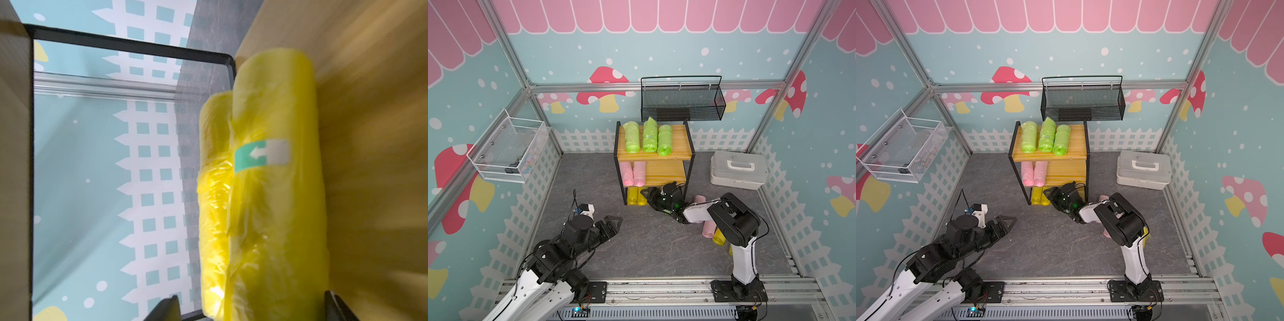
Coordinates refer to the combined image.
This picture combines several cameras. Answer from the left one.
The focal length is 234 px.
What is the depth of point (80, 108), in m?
0.576
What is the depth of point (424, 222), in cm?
8.2
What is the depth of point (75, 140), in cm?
56.0
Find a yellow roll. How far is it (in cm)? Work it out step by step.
Location: (276, 216)
Opposite edges: (227, 224), (326, 223)
Size in pixels = √((326 − 227)² + (224 − 223)²) = 99 px
Physical size ≈ 4.2 cm
Depth = focal length × physical size / size in pixels = 234 × 4.2 / 99 = 9.9 cm
